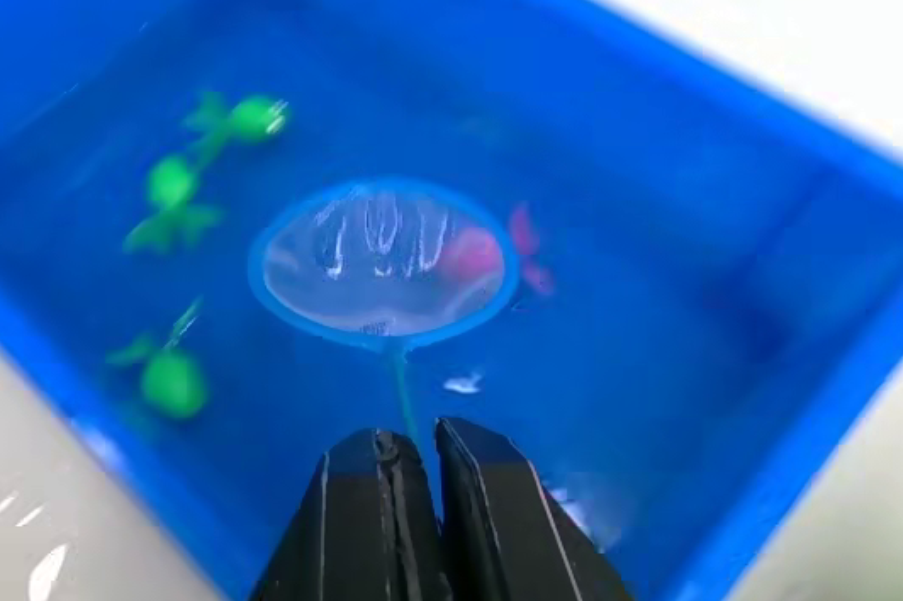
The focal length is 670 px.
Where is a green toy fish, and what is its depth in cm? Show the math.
Location: (182, 219)
Endpoints: (131, 250), (199, 182)
Apparent size = √((199 - 131)² + (250 - 182)²) = 96 px
Physical size ≈ 3.6 cm
Depth = focal length × physical size / apparent size = 670 × 3.6 / 96 = 25.1 cm
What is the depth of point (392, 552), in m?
0.065
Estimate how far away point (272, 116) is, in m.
0.251
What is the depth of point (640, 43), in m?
0.195
